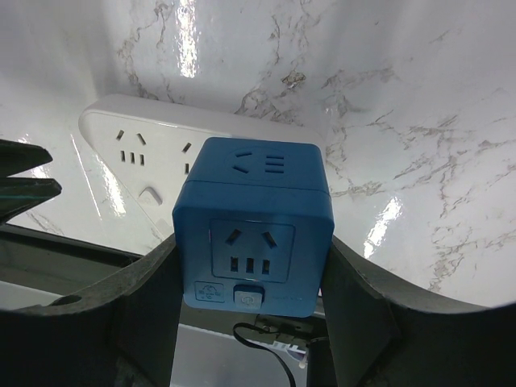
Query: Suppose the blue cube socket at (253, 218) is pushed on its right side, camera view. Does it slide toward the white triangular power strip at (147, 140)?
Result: yes
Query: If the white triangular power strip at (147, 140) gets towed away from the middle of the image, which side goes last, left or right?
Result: right
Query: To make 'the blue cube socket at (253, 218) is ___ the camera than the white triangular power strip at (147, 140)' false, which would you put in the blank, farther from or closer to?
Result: farther from
